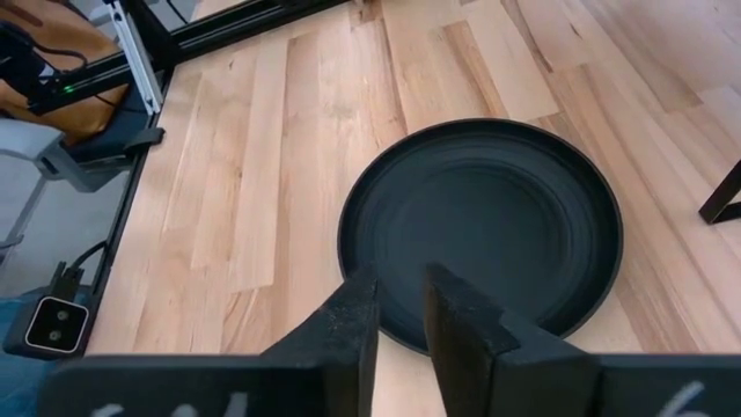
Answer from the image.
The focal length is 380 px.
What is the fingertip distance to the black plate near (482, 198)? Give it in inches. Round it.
8 inches
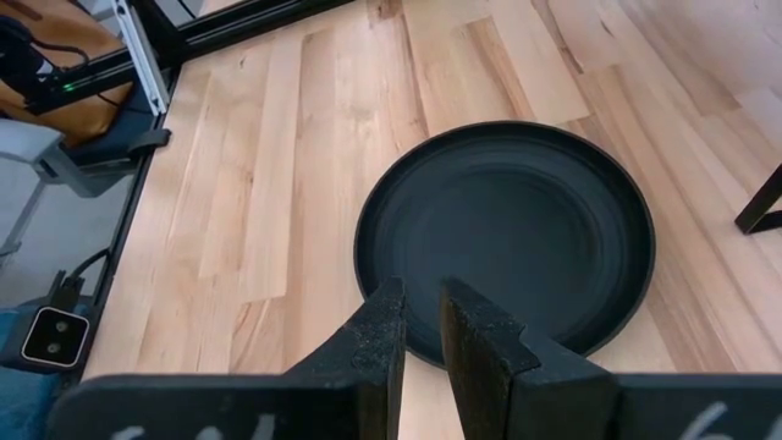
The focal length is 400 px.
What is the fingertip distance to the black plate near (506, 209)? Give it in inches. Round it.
8 inches
